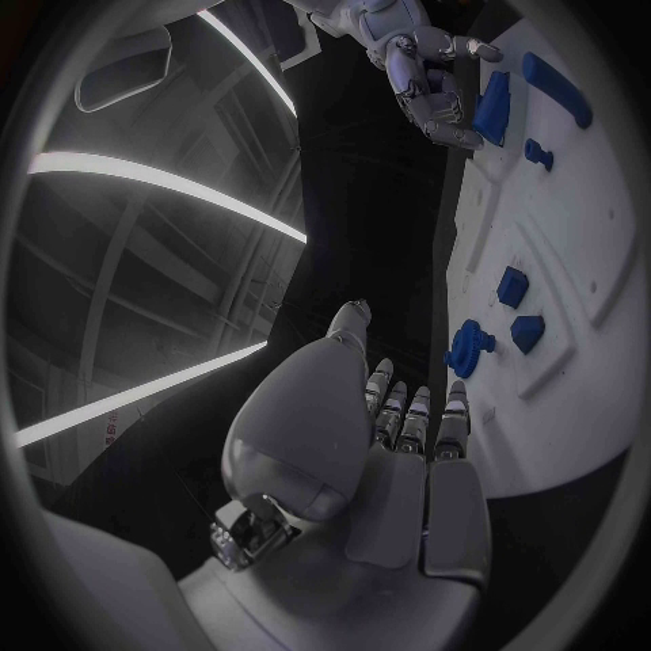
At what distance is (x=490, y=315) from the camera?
0.452 ft

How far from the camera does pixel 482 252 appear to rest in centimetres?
16.9

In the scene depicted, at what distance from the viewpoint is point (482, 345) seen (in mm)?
112

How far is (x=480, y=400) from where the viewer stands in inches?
4.95

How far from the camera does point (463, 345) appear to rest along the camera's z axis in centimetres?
16.2

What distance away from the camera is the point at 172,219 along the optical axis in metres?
1.480
